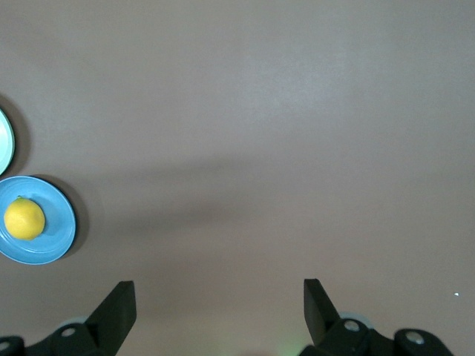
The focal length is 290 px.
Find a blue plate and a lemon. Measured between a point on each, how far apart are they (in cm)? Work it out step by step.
Blue plate: pixel (43, 250), depth ≈ 63.5 cm
Lemon: pixel (24, 218), depth ≈ 56.9 cm
Gap across the image ≈ 8.0 cm
Depth gap = 63.5 - 56.9 = 6.6 cm
Distance = √(gap across the image² + depth gap²) = √(8.0² + 6.6²) = 10.4 cm
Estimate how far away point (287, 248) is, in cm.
62.7
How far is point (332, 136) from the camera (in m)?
0.575
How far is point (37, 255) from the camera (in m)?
0.634
